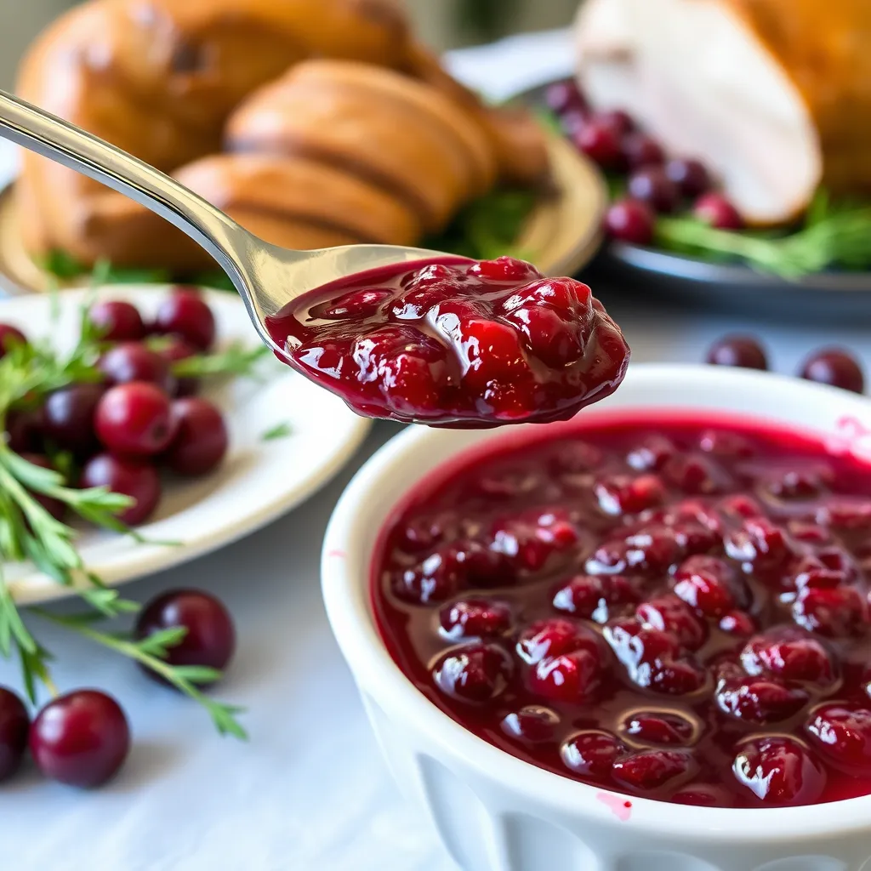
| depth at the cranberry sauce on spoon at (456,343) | 10.1 inches |
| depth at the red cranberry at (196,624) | 11.5 inches |
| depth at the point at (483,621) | 10.3 inches |
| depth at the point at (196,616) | 11.6 inches |
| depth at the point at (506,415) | 9.9 inches |
